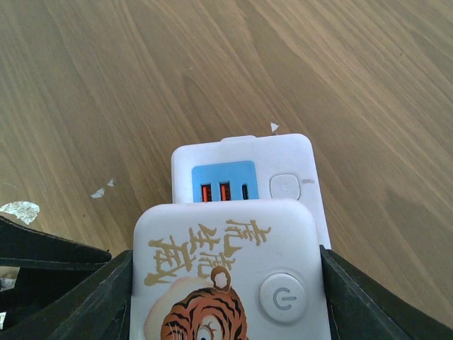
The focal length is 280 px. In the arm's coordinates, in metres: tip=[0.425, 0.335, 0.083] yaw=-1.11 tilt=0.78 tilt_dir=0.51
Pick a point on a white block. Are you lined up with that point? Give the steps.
White block: at (226, 241)
Spot straight below the gripper: (229, 266)
Gap right in the picture ≈ 0.000 m
Gap up in the picture ≈ 0.008 m
Picture right, in the arm's axes = (cos(yaw), sin(yaw)) = (cos(-1.11), sin(-1.11)) = (0.445, -0.896)
Picture up, in the arm's axes = (-sin(yaw), cos(yaw)) = (0.896, 0.445)
Move = gap right × picture right + gap up × picture up = 0.000 × (0.445, -0.896) + 0.008 × (0.896, 0.445) = (0.007, 0.004) m
Target = tip + move = (0.425, 0.335) + (0.007, 0.004) = (0.432, 0.339) m
Distance to move = √(0.007² + 0.004²) = 0.008 m
Lined up (within 0.02 m)? 0.008 < 0.02, so yes
